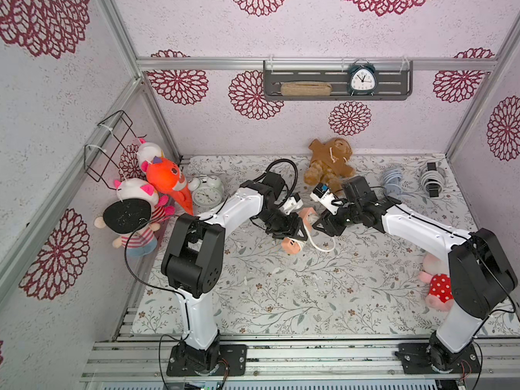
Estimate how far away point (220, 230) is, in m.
0.518
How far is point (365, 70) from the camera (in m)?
0.913
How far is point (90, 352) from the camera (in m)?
0.770
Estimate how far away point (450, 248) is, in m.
0.502
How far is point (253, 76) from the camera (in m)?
1.000
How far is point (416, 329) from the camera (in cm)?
80.8
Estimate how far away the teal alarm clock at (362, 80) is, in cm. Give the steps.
Actual span: about 9.9 cm
Opposite edges: (346, 80), (377, 80)
Span in pixels = 377 - 346 = 31 px
Focal length: about 290 px
Distance from the camera = focal length * actual span / span in pixels = 290 * 9.9 / 31 = 92.6 cm
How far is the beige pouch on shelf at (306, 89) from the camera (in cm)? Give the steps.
Actual span: about 16.4 cm
Opposite edges: (280, 89), (332, 89)
Span in pixels = 332 - 280 = 52 px
Distance from the camera = focal length * actual span / span in pixels = 290 * 16.4 / 52 = 91.5 cm
